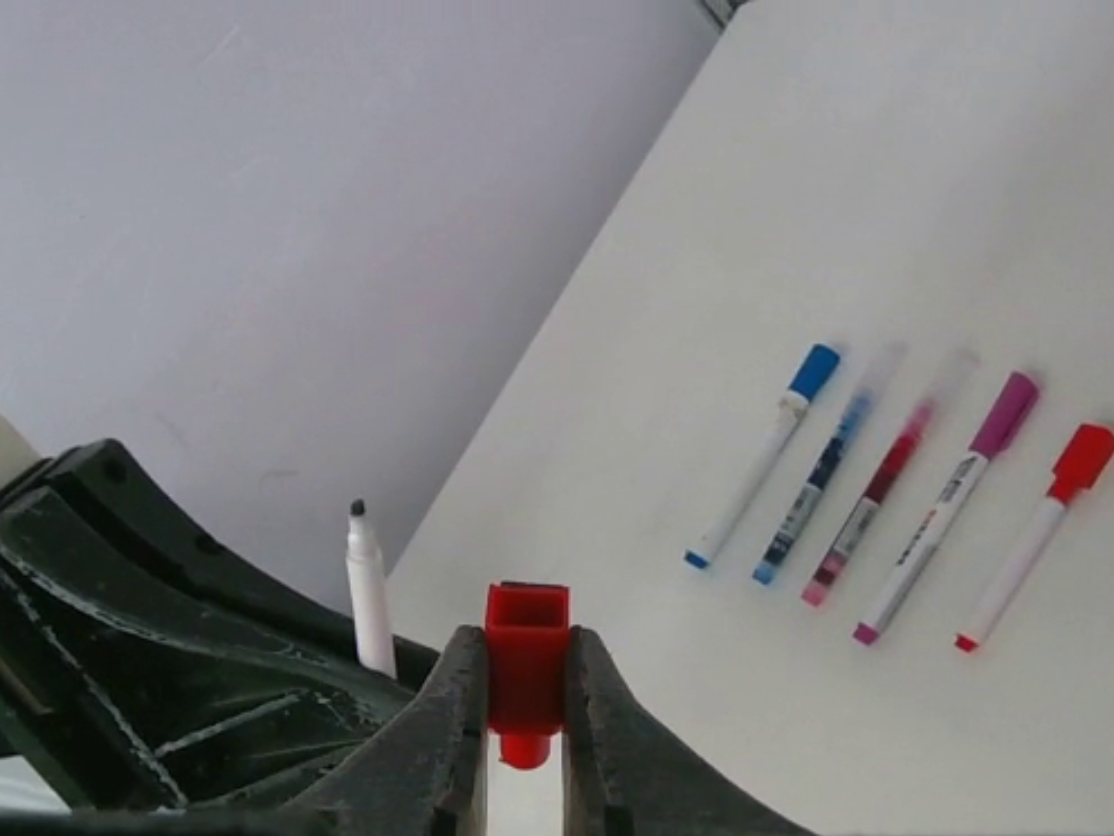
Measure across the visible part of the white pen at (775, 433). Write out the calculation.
Real size ~ 14.4 cm
Edge pixels: (692, 565), (829, 349)
Apparent size = sqrt((829 - 692)**2 + (565 - 349)**2) = 256 px
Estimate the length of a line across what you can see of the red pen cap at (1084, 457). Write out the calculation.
Real size ~ 3.4 cm
Edge pixels: (1058, 499), (1104, 427)
Apparent size = sqrt((1104 - 1058)**2 + (499 - 427)**2) = 85 px
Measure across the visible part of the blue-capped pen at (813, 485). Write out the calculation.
Real size ~ 14.6 cm
Edge pixels: (759, 582), (894, 346)
Apparent size = sqrt((894 - 759)**2 + (582 - 346)**2) = 272 px
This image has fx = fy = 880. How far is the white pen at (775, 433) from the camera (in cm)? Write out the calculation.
Depth = focal length * real size / apparent size = 880 * 14.4 / 256 = 49.5 cm
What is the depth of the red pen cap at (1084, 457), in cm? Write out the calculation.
Depth = focal length * real size / apparent size = 880 * 3.4 / 85 = 35.2 cm
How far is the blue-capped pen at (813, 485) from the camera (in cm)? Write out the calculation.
Depth = focal length * real size / apparent size = 880 * 14.6 / 272 = 47.2 cm
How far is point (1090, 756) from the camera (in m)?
0.313
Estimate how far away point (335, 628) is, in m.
0.248
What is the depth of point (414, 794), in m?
0.082
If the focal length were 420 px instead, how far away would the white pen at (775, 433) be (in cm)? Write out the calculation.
Depth = focal length * real size / apparent size = 420 * 14.4 / 256 = 23.6 cm
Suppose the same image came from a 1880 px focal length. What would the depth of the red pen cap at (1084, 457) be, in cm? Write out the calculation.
Depth = focal length * real size / apparent size = 1880 * 3.4 / 85 = 75.2 cm
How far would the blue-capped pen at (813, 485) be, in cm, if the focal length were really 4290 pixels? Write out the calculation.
Depth = focal length * real size / apparent size = 4290 * 14.6 / 272 = 230.3 cm
